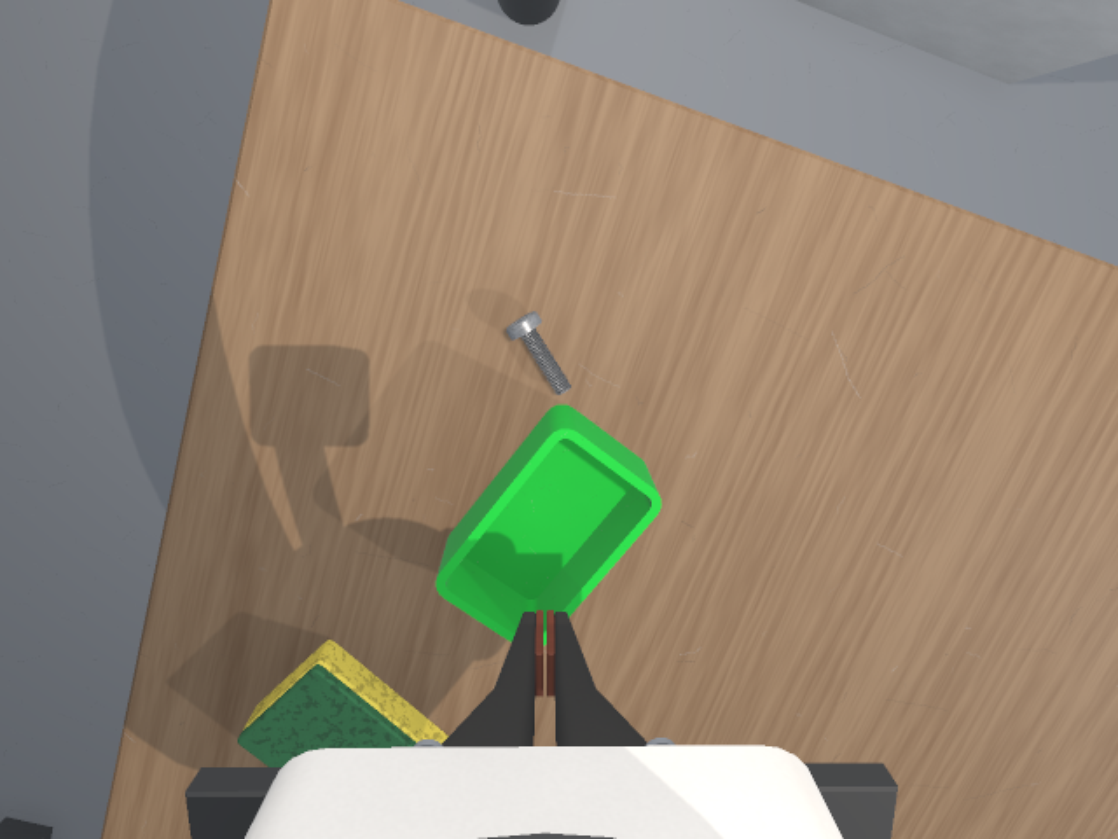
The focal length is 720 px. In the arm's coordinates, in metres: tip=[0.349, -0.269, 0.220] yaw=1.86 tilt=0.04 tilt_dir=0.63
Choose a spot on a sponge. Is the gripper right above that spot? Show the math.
Sponge: at (332, 712)
Going straight down, the gripper lands at: (540, 439)
Error right in the picture: about -0.096 m
Error up in the picture: about -0.122 m
Picture right, in the arm's axes = (cos(yaw), sin(yaw)) = (cos(1.86), sin(1.86)) = (-0.285, 0.958)
Picture up, in the arm's axes = (-sin(yaw), cos(yaw)) = (-0.958, -0.285)
Move = error right * picture right + error up * picture up = -0.096 * (-0.285, 0.958) + (-0.122) * (-0.958, -0.285) = (0.144, -0.057) m
Target = tip + move = (0.349, -0.269) + (0.144, -0.057) = (0.493, -0.326) m
Length of the move = sqrt(0.144^2 + (-0.057)^2) = 0.155 m
Lined up (within 0.02 m)? 0.155 >= 0.02, so no
